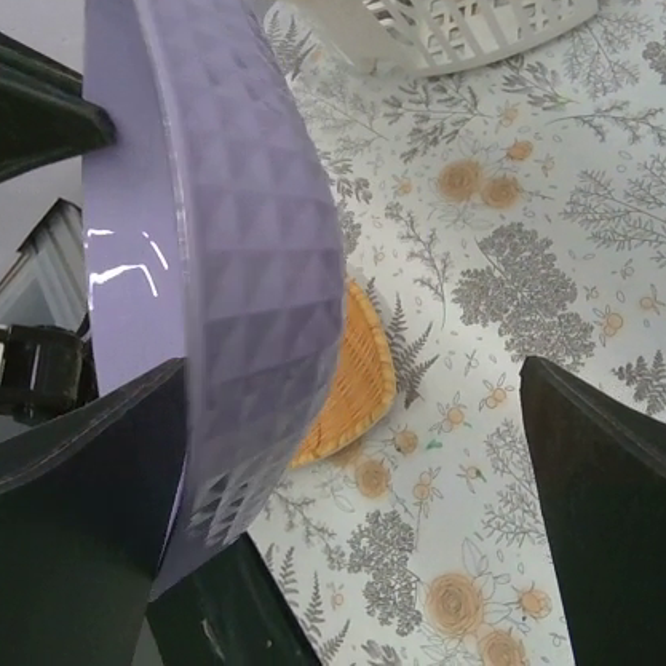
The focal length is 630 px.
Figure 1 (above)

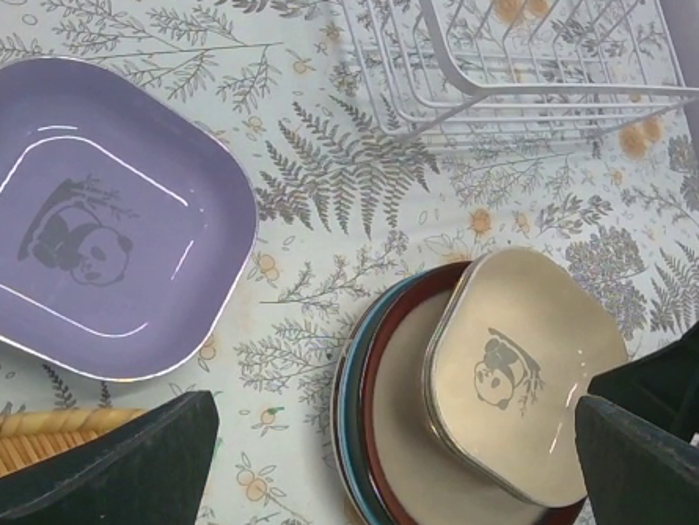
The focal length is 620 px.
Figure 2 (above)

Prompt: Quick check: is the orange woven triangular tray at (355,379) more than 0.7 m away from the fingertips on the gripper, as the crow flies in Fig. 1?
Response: No.

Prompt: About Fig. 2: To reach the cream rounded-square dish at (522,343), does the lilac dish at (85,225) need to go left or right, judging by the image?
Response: Right.

